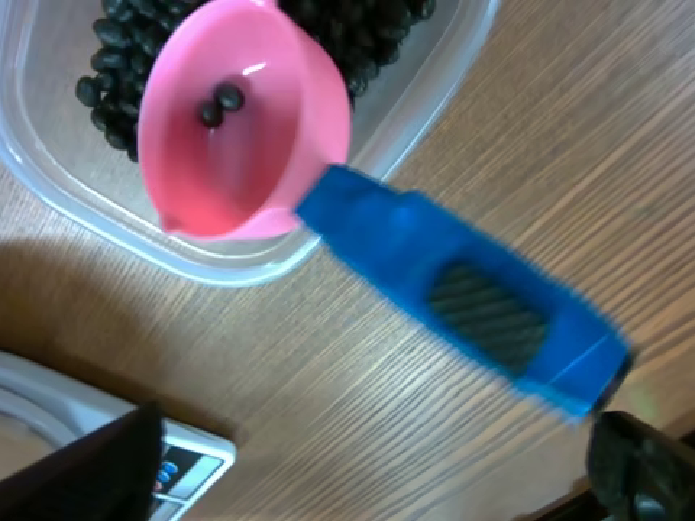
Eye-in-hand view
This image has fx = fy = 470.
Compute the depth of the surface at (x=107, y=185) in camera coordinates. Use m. about 0.241 m
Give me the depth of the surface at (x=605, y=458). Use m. about 0.089 m
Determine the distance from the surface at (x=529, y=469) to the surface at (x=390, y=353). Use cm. about 17.0 cm
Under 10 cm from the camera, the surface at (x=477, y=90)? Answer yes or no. no
